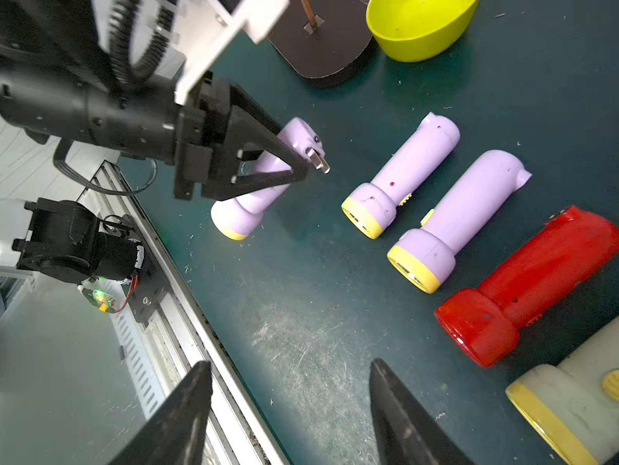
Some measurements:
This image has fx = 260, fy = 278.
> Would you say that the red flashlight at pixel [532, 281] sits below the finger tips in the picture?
no
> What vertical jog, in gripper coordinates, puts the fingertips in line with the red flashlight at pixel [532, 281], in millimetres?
down: 24 mm
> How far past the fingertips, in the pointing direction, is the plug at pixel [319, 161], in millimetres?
164 mm
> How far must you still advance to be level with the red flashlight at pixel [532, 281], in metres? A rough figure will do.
0.08 m
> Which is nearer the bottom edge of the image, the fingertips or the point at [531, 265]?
the fingertips
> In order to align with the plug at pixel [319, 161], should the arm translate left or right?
right
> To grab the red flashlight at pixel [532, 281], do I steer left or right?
right
